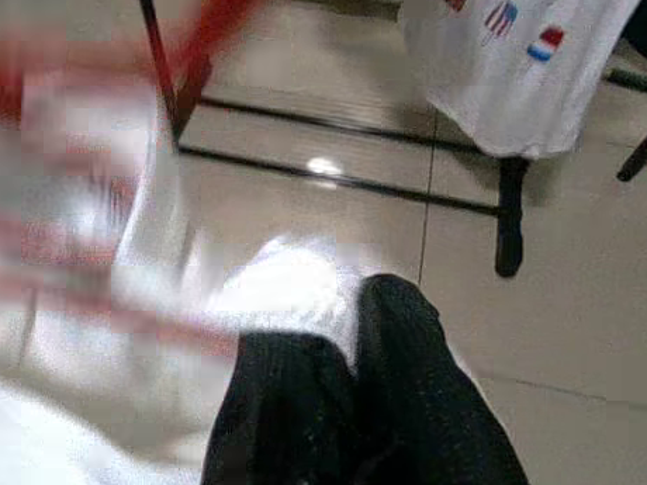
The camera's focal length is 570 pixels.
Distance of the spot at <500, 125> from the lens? 82.6cm.
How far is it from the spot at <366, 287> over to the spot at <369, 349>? 1.1cm.
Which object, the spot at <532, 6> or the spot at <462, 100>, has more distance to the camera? The spot at <462, 100>.
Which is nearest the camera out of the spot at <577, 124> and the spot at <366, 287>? The spot at <366, 287>.
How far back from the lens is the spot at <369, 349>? 7.2cm.
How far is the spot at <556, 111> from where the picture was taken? 75.2cm.
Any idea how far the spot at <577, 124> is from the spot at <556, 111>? 5.2cm.
